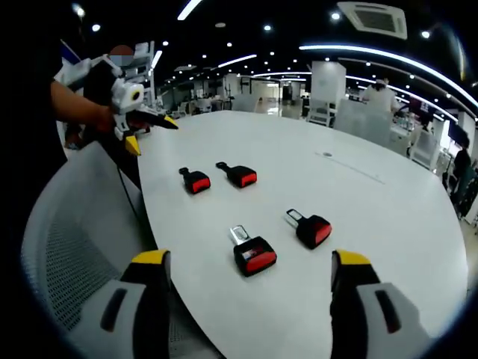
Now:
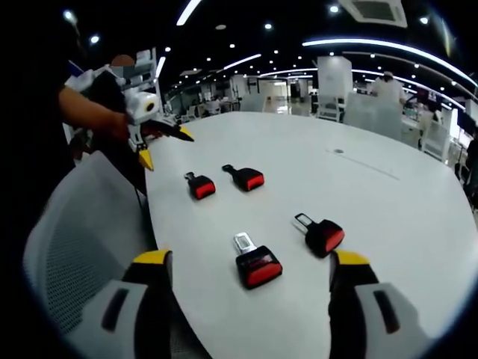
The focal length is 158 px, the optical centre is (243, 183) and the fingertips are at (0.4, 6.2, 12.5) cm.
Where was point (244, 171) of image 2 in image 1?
[238, 169]
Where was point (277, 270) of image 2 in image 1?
[272, 258]
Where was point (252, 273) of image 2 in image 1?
[249, 261]
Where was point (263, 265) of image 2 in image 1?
[259, 254]
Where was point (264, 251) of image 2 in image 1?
[260, 241]
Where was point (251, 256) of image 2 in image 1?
[247, 246]
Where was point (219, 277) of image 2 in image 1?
[217, 265]
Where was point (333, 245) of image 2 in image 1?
[322, 238]
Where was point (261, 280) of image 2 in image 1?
[257, 268]
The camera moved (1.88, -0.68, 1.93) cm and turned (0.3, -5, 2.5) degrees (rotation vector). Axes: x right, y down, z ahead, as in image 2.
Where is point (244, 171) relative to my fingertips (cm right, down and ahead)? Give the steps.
In image 1: (238, 169)
Lens distortion: small
Without the rotation = (238, 169) rotated by (-0.3, 5, -2.5) degrees = (251, 170)
Parallax in x = 251 - 244 = 7 px, too small to triangulate
Estimated depth ≈ 37.7 cm
Right of the camera = (x - centre x) × depth / focal length = (244 - 243) × 37.7 / 158 = 0.2 cm
Down from the camera = (y - centre y) × depth / focal length = (171 - 183) × 37.7 / 158 = -2.9 cm
From the fingertips = (right, down, depth) - fingertips = (0.2, -2.9, 37.7) - (0.4, 6.2, 12.5) = (-0.2, -9.1, 25.2) cm
Would the fingertips close on that exact spot? no
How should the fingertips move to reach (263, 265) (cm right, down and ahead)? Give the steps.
In image 1: (259, 254)
Lens distortion: small
Without the rotation = (259, 254) rotated by (-0.3, 5, -2.5) degrees = (276, 255)
Parallax in x = 276 - 263 = 13 px
Pixels from centre = 276 - 243 = 33 px
Depth = (focal length × move right - pixels from centre × move ahead) / parallax = (158 × 1.88 - 33 × 1.93) / 13 = (297.04 - 63.69) / 13 = 233.35 / 13 = 17.9 cm
Right of the camera ≈ 2.4 cm
Down from the camera ≈ 10.4 cm
From the fingertips = (right, down, depth) - fingertips = (2.4, 10.4, 17.9) - (0.4, 6.2, 12.5) = (2.0, 4.2, 5.4) cm
Would the fingertips close on that exact spot? no
